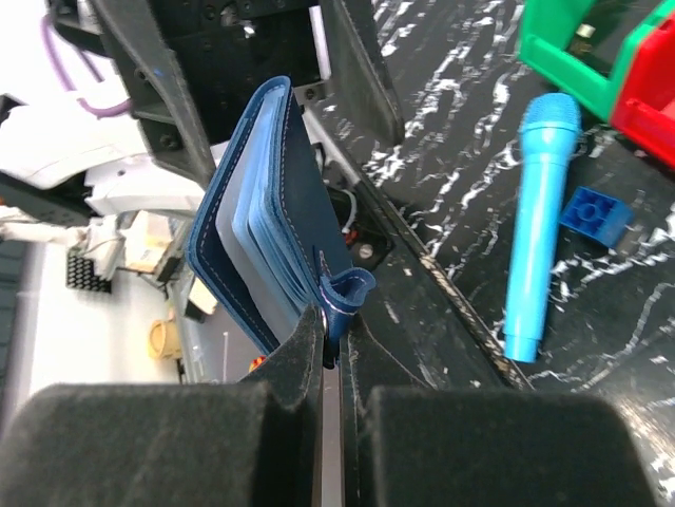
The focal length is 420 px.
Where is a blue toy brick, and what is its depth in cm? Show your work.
Position in the image: (594, 213)
Edge pixels: (570, 202), (624, 229)
Size in pixels = sqrt((624 - 570)^2 + (229 - 202)^2) = 60 px
Real size ≈ 4.6 cm
Depth = focal length * real size / size in pixels = 420 * 4.6 / 60 = 32.2 cm
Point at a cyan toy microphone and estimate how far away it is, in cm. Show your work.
Position in the image: (552, 121)
Edge pixels: (508, 357), (557, 93)
Size in pixels = sqrt((557 - 508)^2 + (357 - 93)^2) = 269 px
Real size ≈ 23.2 cm
Depth = focal length * real size / size in pixels = 420 * 23.2 / 269 = 36.2 cm
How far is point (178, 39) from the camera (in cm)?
18.6
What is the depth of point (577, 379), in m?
0.34
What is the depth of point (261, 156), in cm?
12.9
